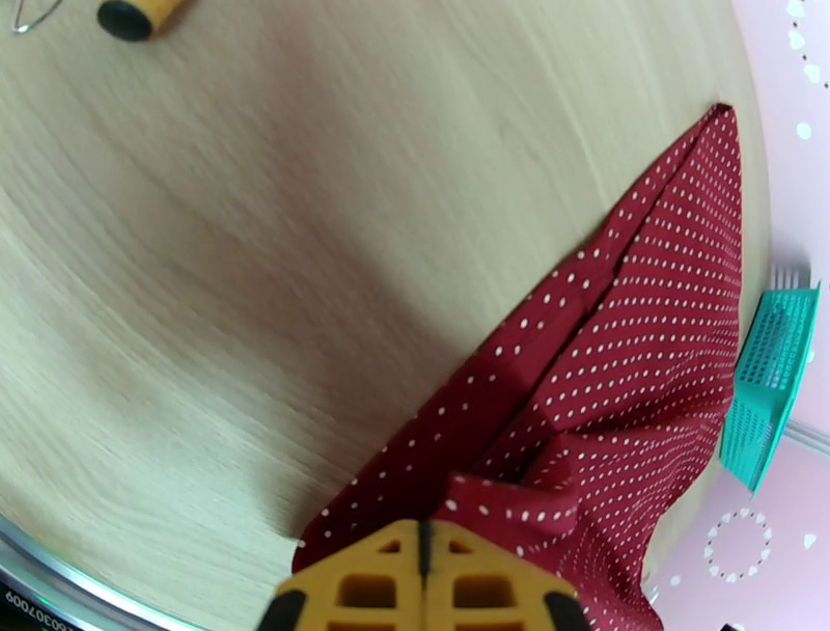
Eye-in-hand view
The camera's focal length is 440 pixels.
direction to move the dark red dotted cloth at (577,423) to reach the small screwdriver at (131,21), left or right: left
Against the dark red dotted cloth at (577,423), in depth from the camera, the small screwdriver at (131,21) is closer.
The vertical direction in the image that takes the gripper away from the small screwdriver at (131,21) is down.
